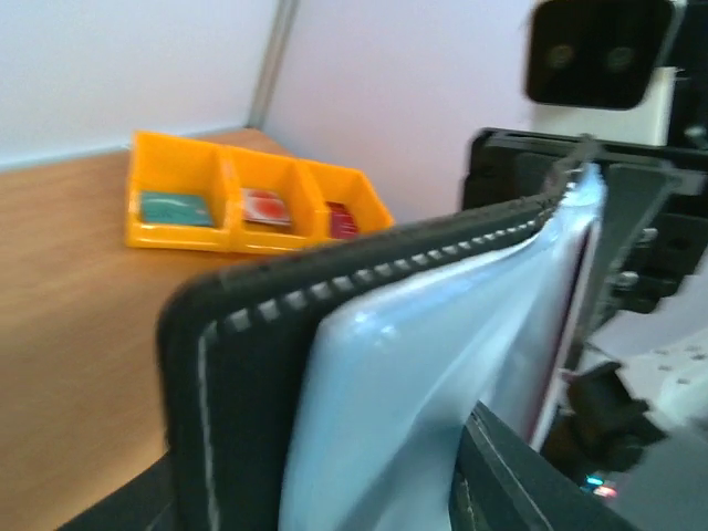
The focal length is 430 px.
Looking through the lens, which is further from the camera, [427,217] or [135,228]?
[427,217]

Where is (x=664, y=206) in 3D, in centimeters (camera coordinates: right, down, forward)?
(12.7, -2.3, 17.3)

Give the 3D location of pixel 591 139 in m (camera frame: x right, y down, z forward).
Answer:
(0.100, -0.051, 0.179)

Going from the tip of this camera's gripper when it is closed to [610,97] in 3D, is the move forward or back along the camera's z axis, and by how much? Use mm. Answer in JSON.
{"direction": "forward", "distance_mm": 58}

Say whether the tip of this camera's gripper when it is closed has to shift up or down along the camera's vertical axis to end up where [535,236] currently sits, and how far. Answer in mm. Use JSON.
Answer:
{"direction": "up", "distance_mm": 39}

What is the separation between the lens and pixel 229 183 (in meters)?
0.569

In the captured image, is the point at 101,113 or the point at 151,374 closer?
the point at 151,374

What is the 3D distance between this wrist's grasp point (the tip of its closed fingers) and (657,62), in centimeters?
14.8

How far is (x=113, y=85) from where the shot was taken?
2.062ft

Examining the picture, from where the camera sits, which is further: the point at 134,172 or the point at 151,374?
the point at 134,172

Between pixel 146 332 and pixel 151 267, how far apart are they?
0.100 meters

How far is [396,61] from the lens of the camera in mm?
743

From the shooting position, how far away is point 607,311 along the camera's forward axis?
0.560ft

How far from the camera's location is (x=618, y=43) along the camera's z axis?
0.457 ft

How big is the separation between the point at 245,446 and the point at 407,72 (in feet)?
2.561

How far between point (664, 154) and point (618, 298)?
2.33 inches

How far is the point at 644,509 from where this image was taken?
0.515 metres

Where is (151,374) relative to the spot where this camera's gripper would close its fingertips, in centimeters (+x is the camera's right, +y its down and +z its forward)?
(-19.3, 7.4, 32.0)

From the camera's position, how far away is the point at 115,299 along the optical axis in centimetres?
46.5

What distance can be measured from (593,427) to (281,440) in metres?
0.475

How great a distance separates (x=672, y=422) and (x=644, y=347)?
14.48 inches

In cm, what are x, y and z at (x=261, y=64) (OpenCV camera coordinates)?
(-17.7, -39.3, 85.7)

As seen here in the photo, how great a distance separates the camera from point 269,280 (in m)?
0.041

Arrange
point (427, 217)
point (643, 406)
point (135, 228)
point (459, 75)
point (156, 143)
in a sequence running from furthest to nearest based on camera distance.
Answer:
1. point (427, 217)
2. point (459, 75)
3. point (156, 143)
4. point (135, 228)
5. point (643, 406)

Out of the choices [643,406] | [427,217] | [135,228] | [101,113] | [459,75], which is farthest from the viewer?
[427,217]

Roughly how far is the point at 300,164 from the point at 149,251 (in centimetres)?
26.8

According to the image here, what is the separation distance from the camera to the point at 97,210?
1.817 feet
